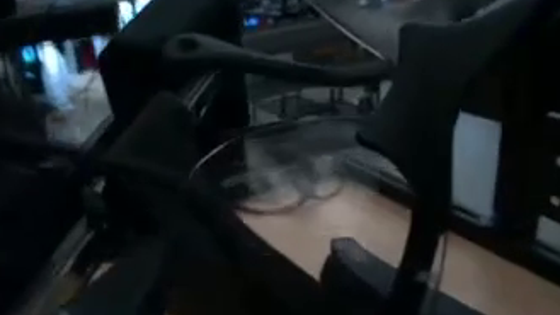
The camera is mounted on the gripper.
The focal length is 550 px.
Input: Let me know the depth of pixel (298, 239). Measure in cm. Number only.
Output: 51.0
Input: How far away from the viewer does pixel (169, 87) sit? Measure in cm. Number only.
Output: 16.2
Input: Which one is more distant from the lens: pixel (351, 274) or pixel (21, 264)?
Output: pixel (21, 264)
